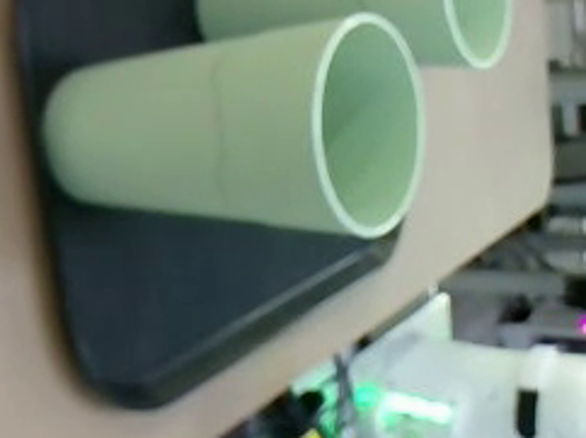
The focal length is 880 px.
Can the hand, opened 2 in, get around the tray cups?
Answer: no
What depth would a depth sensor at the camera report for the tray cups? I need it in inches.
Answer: It's 12.6 in away.
